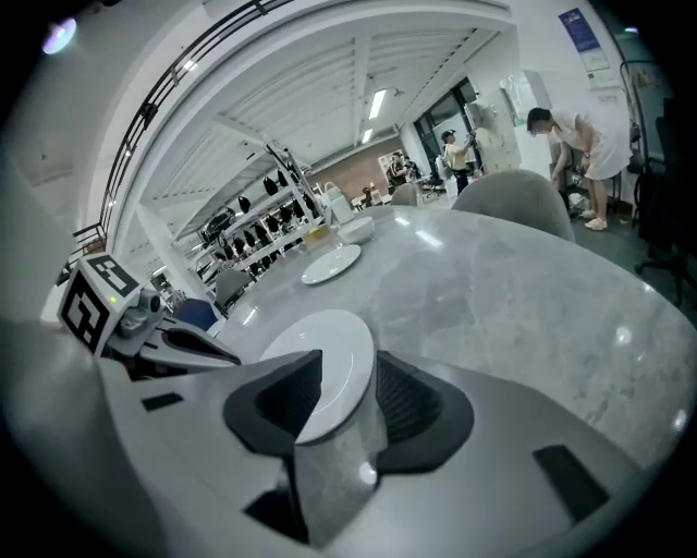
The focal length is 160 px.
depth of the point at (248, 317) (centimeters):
36
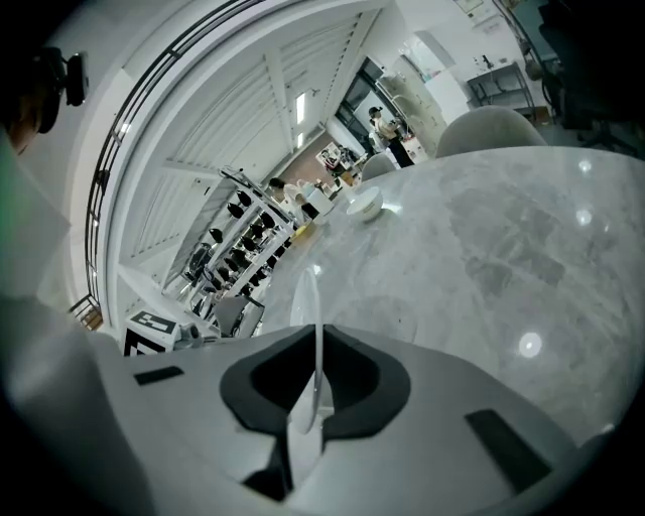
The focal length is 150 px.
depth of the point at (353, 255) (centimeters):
32
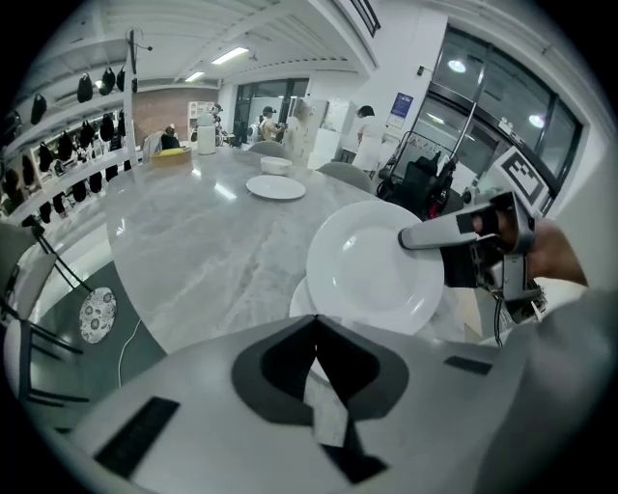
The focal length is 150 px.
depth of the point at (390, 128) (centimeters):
211
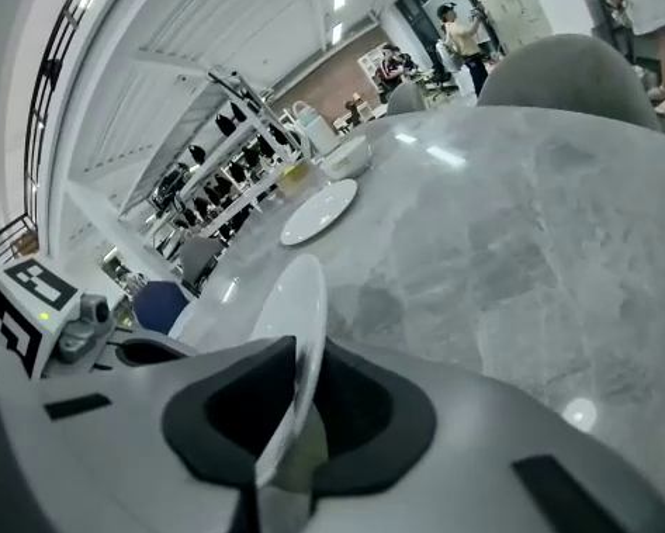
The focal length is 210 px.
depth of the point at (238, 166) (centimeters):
194
